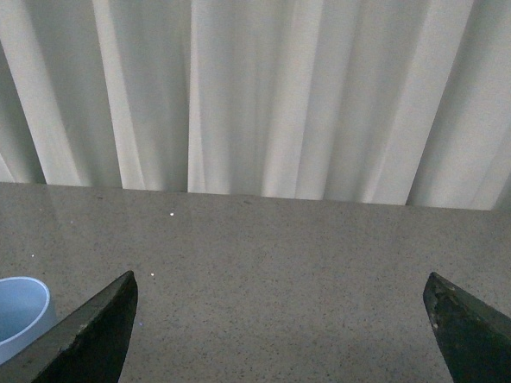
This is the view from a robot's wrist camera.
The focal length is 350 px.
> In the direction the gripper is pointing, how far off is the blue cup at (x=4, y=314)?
Approximately 163 millimeters.
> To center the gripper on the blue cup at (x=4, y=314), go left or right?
Confirmed: left.
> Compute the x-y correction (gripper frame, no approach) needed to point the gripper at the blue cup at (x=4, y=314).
It's 246 millimeters left and 186 millimeters down.
